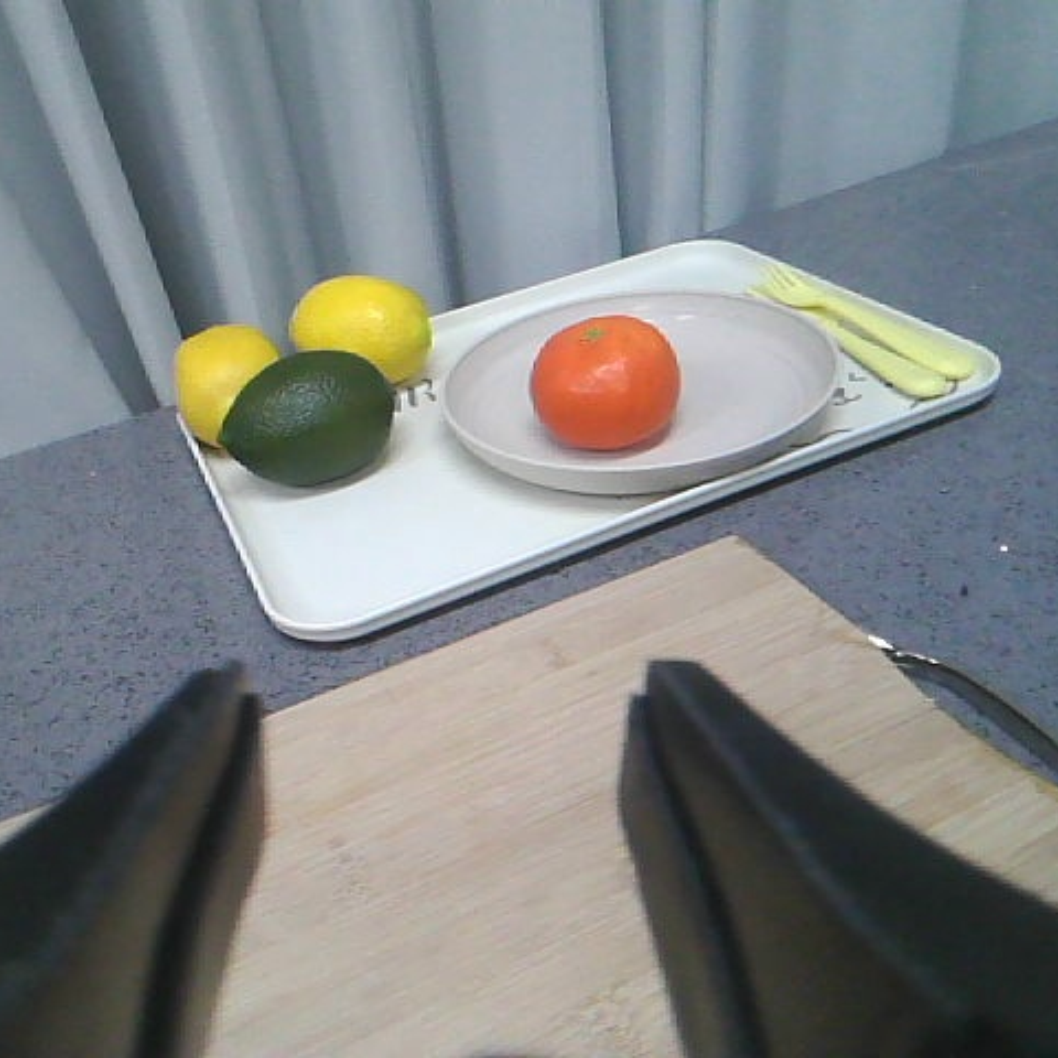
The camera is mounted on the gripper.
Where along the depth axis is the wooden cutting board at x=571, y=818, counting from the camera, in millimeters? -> 335 mm
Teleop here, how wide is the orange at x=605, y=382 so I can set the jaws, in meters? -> 0.069 m
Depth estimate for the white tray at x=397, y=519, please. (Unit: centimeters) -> 51.0 cm
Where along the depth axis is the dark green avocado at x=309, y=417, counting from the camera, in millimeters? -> 509 mm
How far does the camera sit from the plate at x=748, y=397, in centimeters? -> 55.7 cm
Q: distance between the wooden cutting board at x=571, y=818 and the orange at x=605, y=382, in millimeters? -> 220 mm
